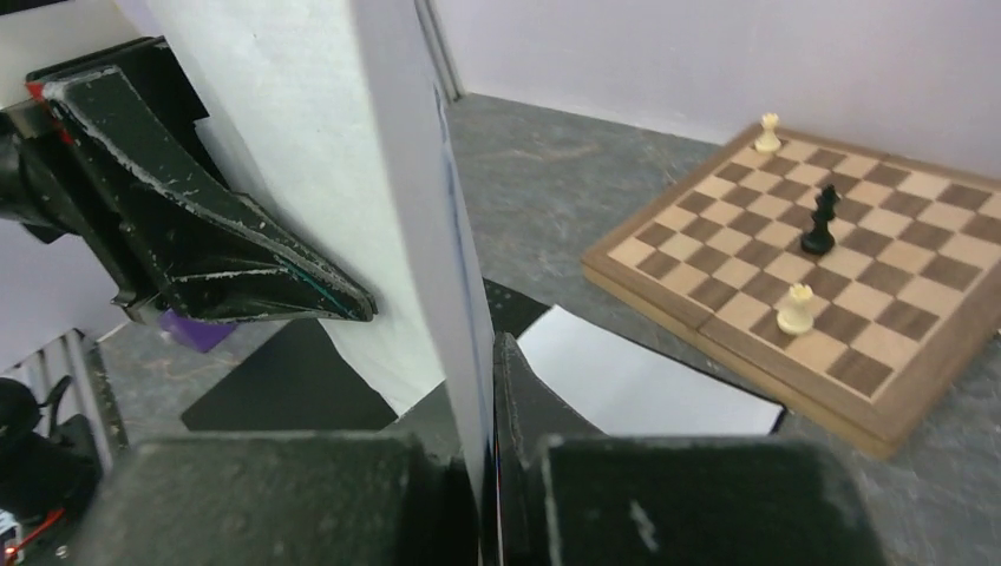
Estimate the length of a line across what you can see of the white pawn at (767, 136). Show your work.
Physical span ≈ 4.0 cm
Endpoints: (767, 113), (767, 152)
Span in pixels = 152 - 113 = 39 px
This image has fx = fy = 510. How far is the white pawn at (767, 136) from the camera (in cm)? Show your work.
Distance = focal length · physical span / span in pixels = 510 · 4.0 / 39 = 52.3 cm
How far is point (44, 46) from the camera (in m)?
0.171
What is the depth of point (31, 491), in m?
0.451
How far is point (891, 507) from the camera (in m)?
0.309
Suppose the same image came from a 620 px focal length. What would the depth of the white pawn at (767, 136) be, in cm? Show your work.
Distance = focal length · physical span / span in pixels = 620 · 4.0 / 39 = 63.6 cm
